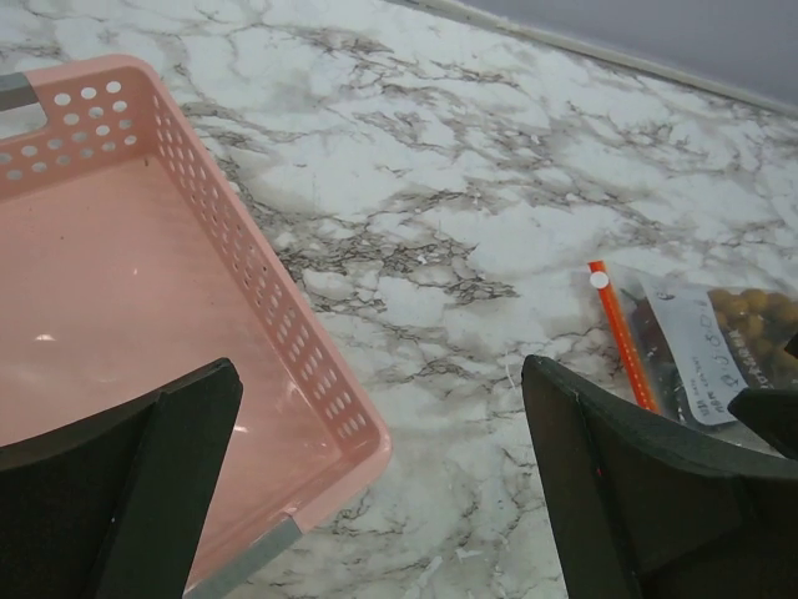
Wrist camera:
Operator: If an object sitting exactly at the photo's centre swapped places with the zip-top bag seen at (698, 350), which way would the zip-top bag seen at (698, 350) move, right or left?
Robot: left
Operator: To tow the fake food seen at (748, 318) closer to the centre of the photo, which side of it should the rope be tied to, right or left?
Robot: left
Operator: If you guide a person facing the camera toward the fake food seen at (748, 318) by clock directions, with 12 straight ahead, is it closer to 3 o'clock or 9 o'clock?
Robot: 9 o'clock
